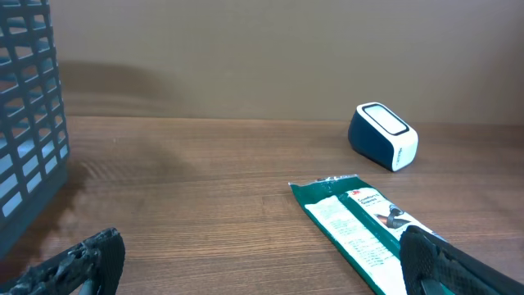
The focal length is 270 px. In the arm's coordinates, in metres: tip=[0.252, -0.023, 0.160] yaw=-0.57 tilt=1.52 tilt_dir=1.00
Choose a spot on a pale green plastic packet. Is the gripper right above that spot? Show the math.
Pale green plastic packet: at (361, 220)
Spot straight below the gripper: below the picture
Gap right in the picture ≈ 0.145 m
Gap up in the picture ≈ 0.190 m
Picture right, in the arm's axes = (cos(yaw), sin(yaw)) = (cos(-0.57), sin(-0.57)) = (0.842, -0.540)
Picture up, in the arm's axes = (-sin(yaw), cos(yaw)) = (0.540, 0.842)
Move = gap right · picture right + gap up · picture up = 0.145 · (0.842, -0.540) + 0.190 · (0.540, 0.842) = (0.225, 0.082) m
New position = tip + move = (0.252, -0.023) + (0.225, 0.082) = (0.477, 0.059) m
Length of the move = √(0.225² + 0.082²) = 0.239 m
Lined up (within 0.02 m)? 0.239 ≥ 0.02, so no
